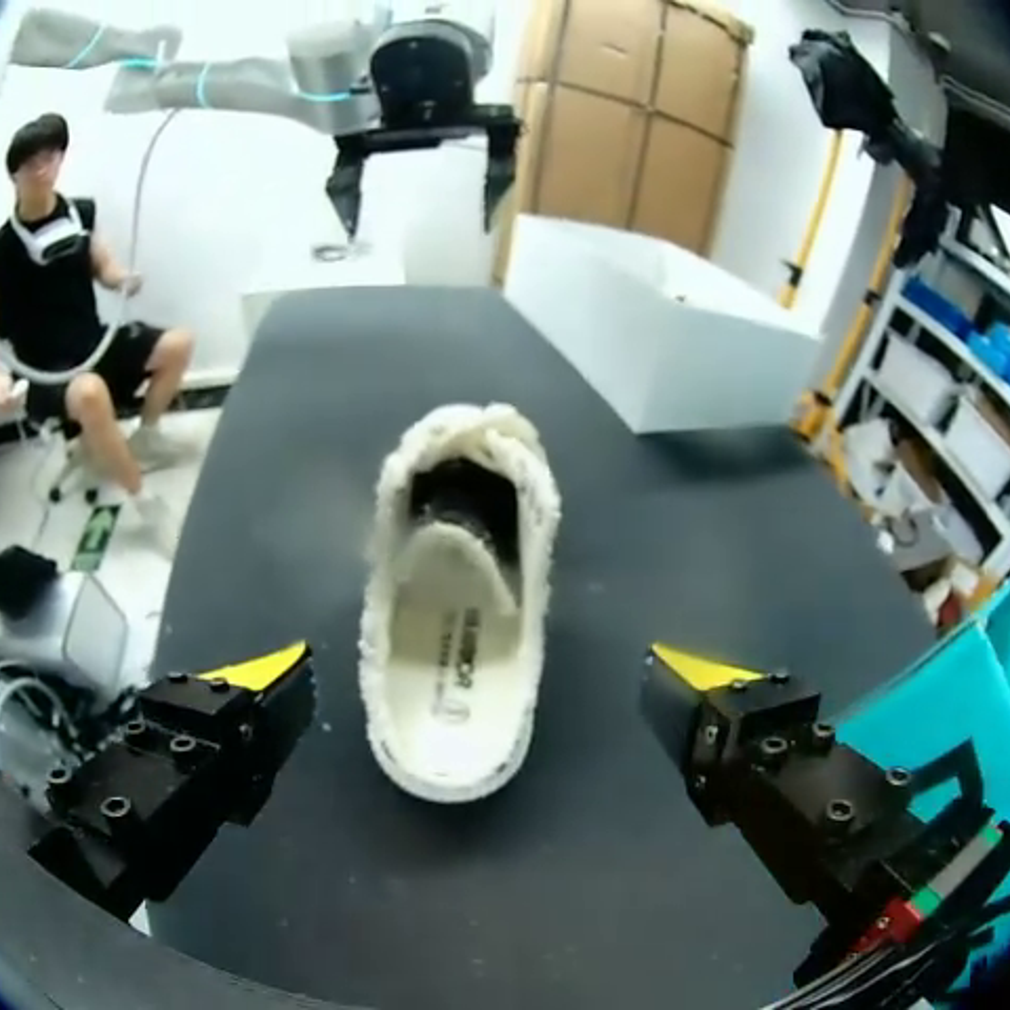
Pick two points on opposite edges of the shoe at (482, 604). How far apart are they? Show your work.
Physical size ≈ 7.7 cm
Edges: (367, 592), (547, 612)
Apparent size = sqrt((547 - 367)^2 + (612 - 592)^2) = 181 px
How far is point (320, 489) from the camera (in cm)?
31.5
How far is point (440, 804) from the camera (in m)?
0.175
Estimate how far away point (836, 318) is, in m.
1.473
